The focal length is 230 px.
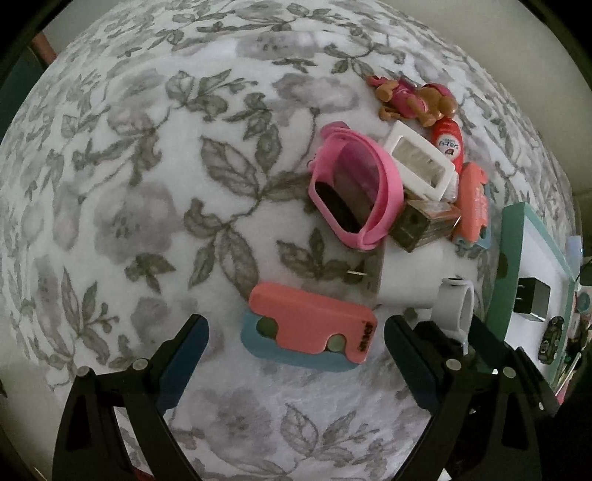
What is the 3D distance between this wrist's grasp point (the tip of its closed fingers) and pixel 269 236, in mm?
47

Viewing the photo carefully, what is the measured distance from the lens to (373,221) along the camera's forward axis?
0.100 meters

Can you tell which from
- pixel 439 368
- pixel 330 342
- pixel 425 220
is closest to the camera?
pixel 439 368

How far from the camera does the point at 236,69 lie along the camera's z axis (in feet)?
0.446

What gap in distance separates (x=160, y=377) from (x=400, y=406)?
6.51 inches

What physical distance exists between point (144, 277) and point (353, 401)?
0.529 feet

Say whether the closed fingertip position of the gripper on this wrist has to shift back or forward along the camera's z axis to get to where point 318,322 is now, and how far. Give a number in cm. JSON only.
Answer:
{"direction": "back", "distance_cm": 2.0}

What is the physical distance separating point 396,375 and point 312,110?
19.9cm

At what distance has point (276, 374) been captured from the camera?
126 millimetres

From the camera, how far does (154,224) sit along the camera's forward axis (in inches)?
4.85

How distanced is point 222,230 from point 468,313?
169 millimetres

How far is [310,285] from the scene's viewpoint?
0.132 m

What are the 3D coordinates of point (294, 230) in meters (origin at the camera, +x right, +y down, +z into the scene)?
(-0.001, -0.014, 0.133)

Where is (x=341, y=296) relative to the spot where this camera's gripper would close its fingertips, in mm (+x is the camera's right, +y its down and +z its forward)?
(28, -9, 3)

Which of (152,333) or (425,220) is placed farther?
(152,333)

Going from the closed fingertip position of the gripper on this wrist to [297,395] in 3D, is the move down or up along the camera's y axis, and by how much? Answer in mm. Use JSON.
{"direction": "down", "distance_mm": 56}

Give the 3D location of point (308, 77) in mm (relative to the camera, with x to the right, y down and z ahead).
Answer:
(11, -141, 142)

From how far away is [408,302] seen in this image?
115mm

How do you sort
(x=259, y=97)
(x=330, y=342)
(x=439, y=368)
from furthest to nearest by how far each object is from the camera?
1. (x=259, y=97)
2. (x=330, y=342)
3. (x=439, y=368)

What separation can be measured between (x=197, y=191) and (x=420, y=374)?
0.151 m

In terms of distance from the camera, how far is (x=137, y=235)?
0.121m

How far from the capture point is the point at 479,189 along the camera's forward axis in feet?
0.427

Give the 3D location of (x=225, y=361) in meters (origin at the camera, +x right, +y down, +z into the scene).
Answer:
(-0.043, 0.065, 0.123)

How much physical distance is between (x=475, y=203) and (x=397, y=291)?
100 millimetres

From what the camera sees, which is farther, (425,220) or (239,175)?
(239,175)

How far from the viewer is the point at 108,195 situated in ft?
0.392

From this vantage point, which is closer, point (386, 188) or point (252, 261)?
point (386, 188)
